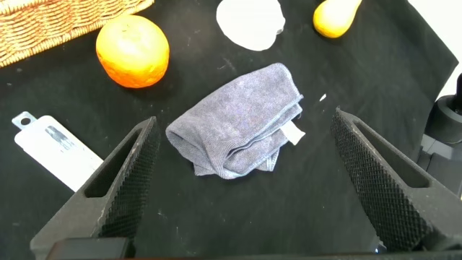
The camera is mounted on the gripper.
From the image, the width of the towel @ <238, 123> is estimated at 120 mm.
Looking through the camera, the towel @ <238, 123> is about 282 mm away.
